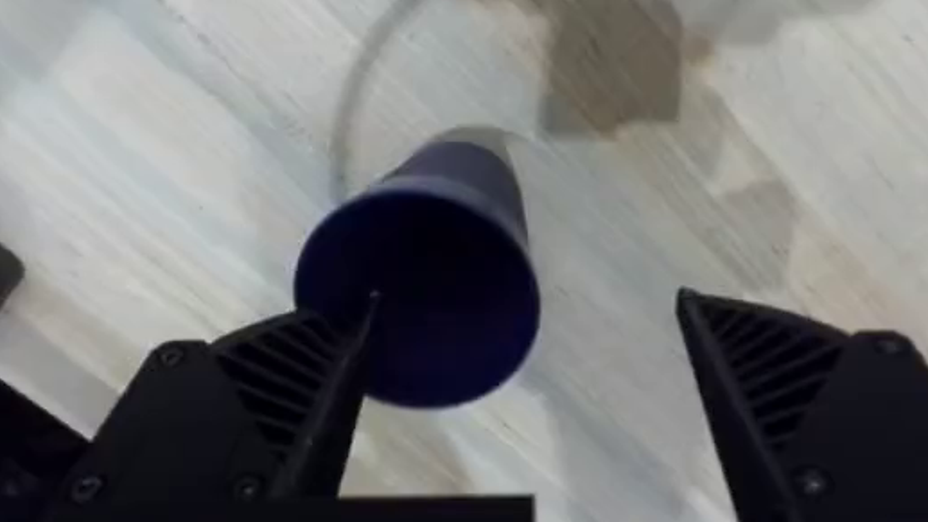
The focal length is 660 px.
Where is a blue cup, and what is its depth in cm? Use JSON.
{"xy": [455, 309], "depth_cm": 25.1}
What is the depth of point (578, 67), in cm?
27.2
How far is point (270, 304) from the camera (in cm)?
32.1
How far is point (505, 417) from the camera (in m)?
0.34
